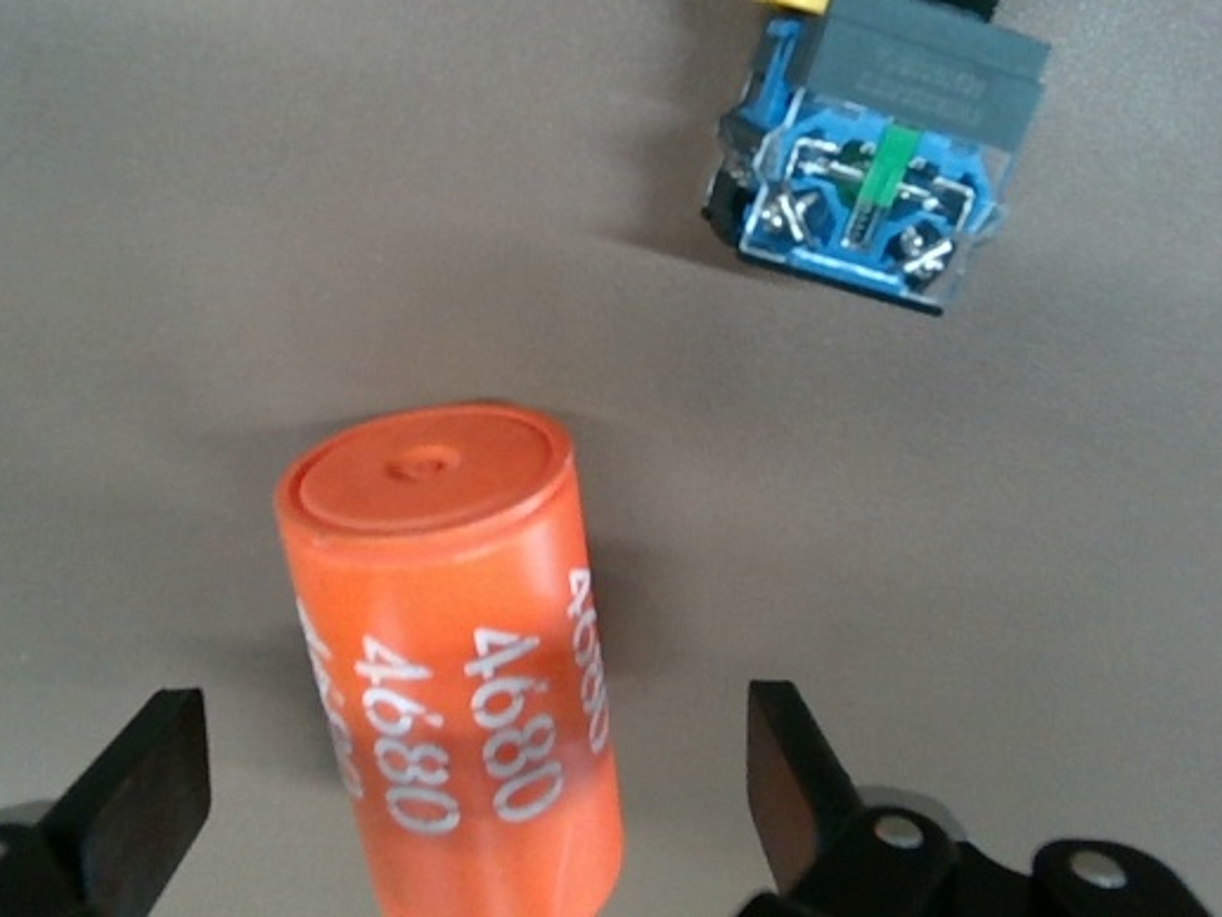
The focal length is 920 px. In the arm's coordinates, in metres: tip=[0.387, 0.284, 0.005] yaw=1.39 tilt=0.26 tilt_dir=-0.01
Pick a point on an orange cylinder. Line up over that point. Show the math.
Orange cylinder: pixel (462, 669)
Going straight down, the gripper lands at: (483, 705)
Error right in the image ≈ -0.001 m
Error up in the image ≈ 0.029 m
Image right, in the arm's axes = (cos(yaw), sin(yaw)) = (cos(1.39), sin(1.39)) = (0.180, 0.984)
Image up, in the arm's axes = (-sin(yaw), cos(yaw)) = (-0.984, 0.180)
Move = error right × image right + error up × image up = -0.001 × (0.180, 0.984) + 0.029 × (-0.984, 0.180) = (-0.029, 0.004) m
Target = tip + move = (0.387, 0.284) + (-0.029, 0.004) = (0.358, 0.288) m
Distance to move = √((-0.029)² + 0.004²) = 0.029 m
Lined up before the move (within 0.02 m)? 0.029 ≥ 0.02, so no
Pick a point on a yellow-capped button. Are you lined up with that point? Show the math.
Yellow-capped button: pixel (889, 136)
Going straight down, the gripper lands at: (483, 705)
Error right in the image ≈ 0.059 m
Error up in the image ≈ 0.099 m
Image right, in the arm's axes = (cos(yaw), sin(yaw)) = (cos(1.39), sin(1.39)) = (0.180, 0.984)
Image up, in the arm's axes = (-sin(yaw), cos(yaw)) = (-0.984, 0.180)
Move = error right × image right + error up × image up = 0.059 × (0.180, 0.984) + 0.099 × (-0.984, 0.180) = (-0.087, 0.076) m
Target = tip + move = (0.387, 0.284) + (-0.087, 0.076) = (0.300, 0.360) m
Distance to move = √((-0.087)² + 0.076²) = 0.116 m
Lined up (within 0.02 m)? 0.116 ≥ 0.02, so no
